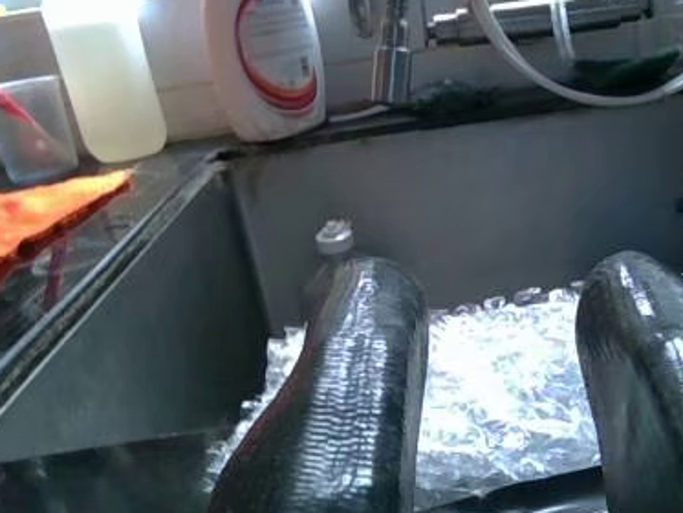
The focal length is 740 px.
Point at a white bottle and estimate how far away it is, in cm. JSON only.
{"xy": [259, 19], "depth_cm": 57.3}
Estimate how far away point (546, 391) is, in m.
0.169
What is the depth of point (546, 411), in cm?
16.4
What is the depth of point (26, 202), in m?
0.494
